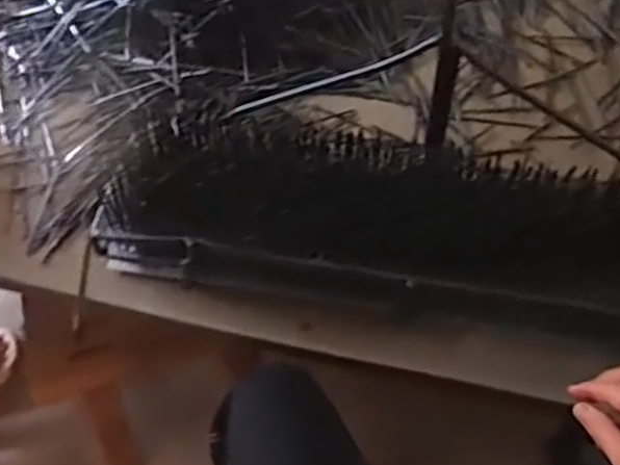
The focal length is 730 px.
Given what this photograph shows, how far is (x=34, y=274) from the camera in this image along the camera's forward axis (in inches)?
30.94

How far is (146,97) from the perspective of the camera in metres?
0.87

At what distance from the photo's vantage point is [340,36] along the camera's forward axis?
0.93 metres

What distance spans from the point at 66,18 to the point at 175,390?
1.910ft

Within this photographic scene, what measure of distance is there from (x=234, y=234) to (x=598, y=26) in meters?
0.57

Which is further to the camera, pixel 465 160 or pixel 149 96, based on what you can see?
pixel 149 96

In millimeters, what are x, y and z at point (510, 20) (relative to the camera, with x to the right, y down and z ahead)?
(261, -276, 942)

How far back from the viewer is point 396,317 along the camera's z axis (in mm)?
719

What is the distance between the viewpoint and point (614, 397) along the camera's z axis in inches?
21.95

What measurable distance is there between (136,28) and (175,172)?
29.7 centimetres

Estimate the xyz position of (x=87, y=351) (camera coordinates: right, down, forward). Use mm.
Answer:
(-308, 166, 1037)

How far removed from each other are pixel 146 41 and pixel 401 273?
1.475ft

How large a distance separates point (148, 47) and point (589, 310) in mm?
585

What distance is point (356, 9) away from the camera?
0.93 meters

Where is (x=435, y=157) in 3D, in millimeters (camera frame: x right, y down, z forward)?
(121, -72, 698)

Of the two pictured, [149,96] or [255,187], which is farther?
[149,96]

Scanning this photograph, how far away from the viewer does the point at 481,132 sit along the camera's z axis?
2.747 feet

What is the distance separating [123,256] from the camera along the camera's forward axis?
76.1cm

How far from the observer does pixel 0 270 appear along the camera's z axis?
2.579 feet

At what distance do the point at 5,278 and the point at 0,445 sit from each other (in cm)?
62.3
